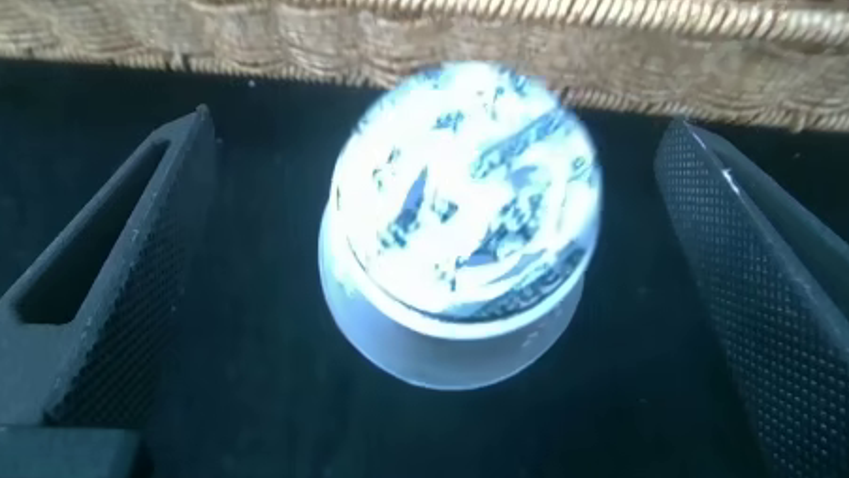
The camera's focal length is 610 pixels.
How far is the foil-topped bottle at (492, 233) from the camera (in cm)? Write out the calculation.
Real size ≈ 3.2 cm
Edges: (331, 193), (590, 258)
Size in the image = √((590 − 331)² + (258 − 193)²) = 267 px
Depth = focal length × real size / size in the image = 610 × 3.2 / 267 = 7.3 cm
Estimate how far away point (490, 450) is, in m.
0.189
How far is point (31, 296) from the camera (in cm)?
7.9
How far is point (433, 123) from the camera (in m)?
0.071
